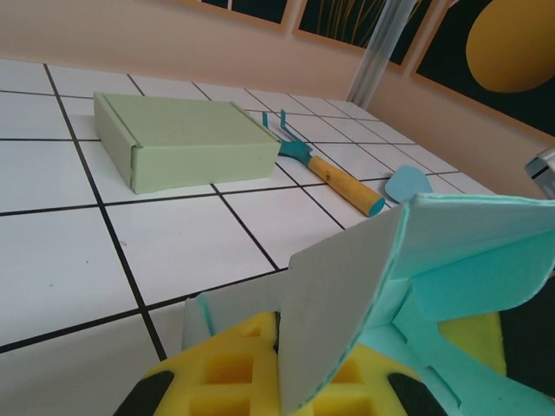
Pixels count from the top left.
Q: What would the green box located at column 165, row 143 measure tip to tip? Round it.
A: 16 cm.
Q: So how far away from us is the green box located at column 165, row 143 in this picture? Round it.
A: 28 cm.
